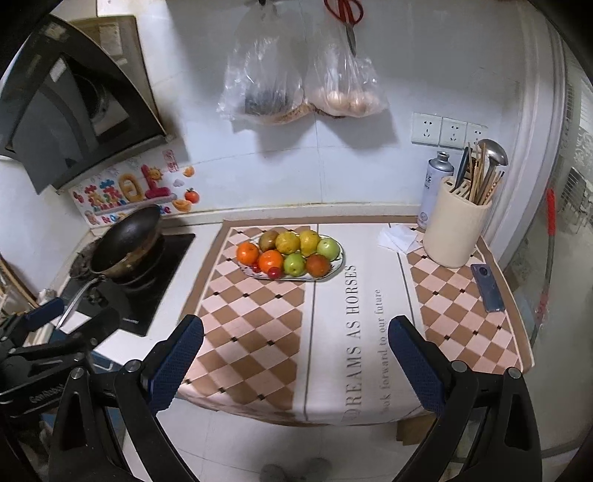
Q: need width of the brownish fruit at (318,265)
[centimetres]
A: Approximately 6 centimetres
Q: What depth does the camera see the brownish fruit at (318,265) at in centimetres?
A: Approximately 52 centimetres
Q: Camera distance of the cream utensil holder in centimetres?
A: Approximately 43 centimetres
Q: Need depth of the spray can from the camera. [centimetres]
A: Approximately 49 centimetres
